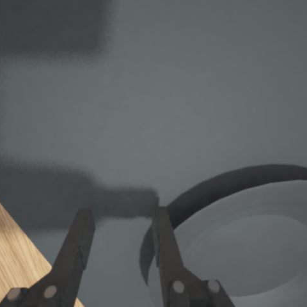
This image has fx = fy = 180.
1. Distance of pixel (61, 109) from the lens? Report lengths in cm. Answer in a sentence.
The distance from the camera to pixel (61, 109) is 10.6 cm.
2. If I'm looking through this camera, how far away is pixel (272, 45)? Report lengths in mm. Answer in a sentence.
The distance from the camera to pixel (272, 45) is 104 mm.
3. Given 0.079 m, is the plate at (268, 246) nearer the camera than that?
no
